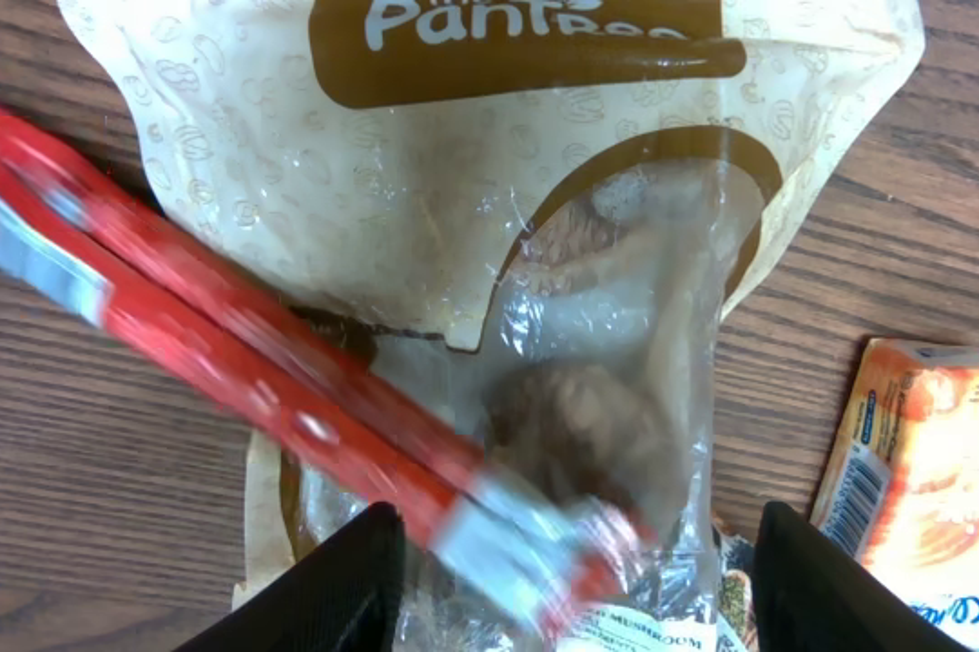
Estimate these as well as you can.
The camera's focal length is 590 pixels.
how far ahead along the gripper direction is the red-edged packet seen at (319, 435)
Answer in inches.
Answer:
0.9 inches
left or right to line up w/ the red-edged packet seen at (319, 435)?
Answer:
left
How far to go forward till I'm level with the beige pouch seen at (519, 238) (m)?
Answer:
0.033 meters
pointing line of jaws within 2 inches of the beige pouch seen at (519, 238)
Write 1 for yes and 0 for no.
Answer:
1
